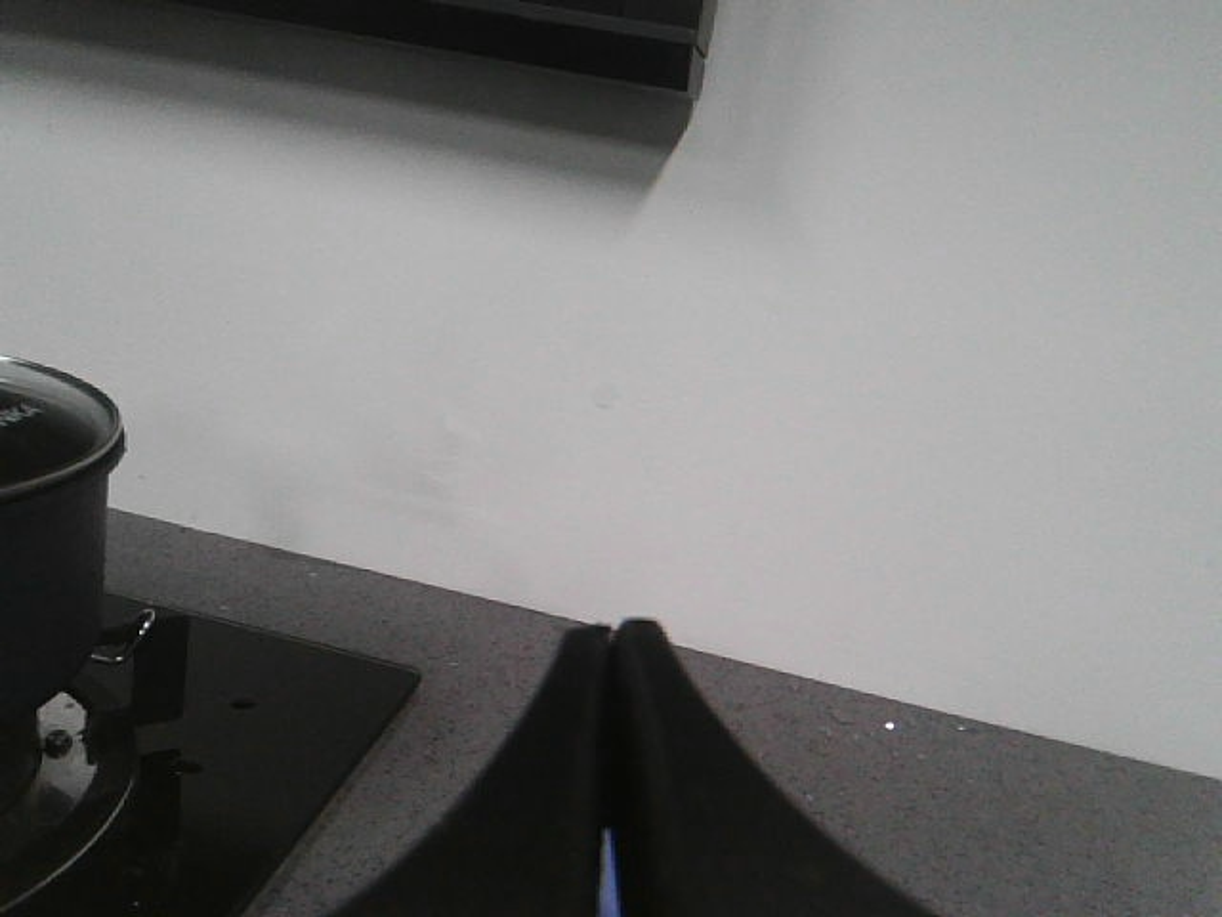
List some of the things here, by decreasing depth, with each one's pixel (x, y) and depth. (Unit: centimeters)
1. black stovetop: [243, 736], 41.5 cm
2. black cooking pot: [71, 619], 31.7 cm

